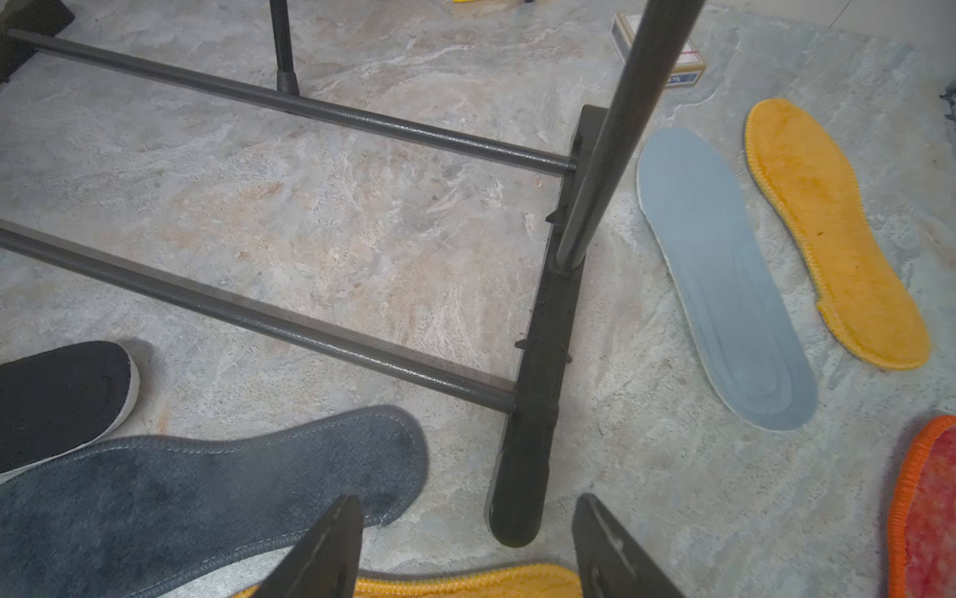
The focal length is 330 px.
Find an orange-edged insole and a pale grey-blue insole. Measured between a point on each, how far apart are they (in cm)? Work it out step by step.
Orange-edged insole: pixel (801, 171), depth ≈ 28.7 cm
Pale grey-blue insole: pixel (688, 190), depth ≈ 28.8 cm
Offset across the image ≈ 9.8 cm
Depth offset = 28.8 − 28.7 = 0.1 cm
Total distance = √(offset across the image² + depth offset²) = √(9.8² + 0.1²) = 9.8 cm
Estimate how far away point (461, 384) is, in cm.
21.1
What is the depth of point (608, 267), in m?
0.259
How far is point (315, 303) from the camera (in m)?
0.244
